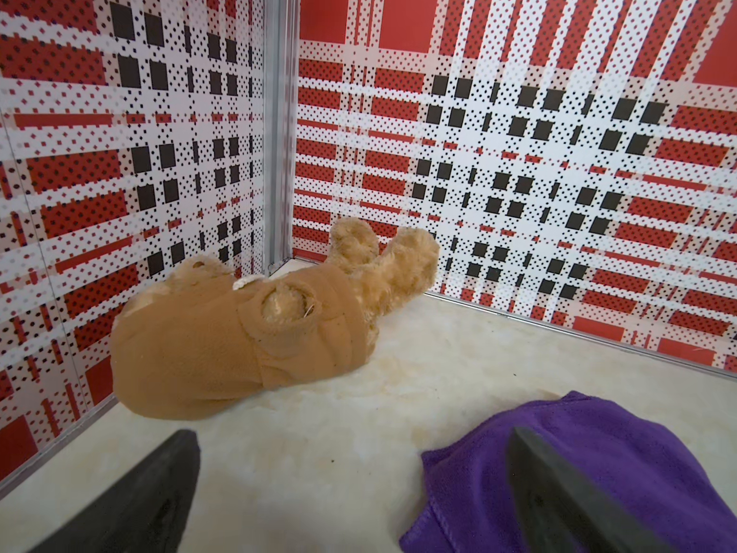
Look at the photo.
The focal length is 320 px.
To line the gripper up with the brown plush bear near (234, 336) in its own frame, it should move 84 millimetres left and 68 millimetres down.
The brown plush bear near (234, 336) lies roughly 169 millimetres from the fingertips.
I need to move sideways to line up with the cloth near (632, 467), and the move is 172 millimetres right.
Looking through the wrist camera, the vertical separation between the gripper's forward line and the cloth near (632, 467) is 102 millimetres down.
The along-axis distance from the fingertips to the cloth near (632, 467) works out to 57 millimetres.
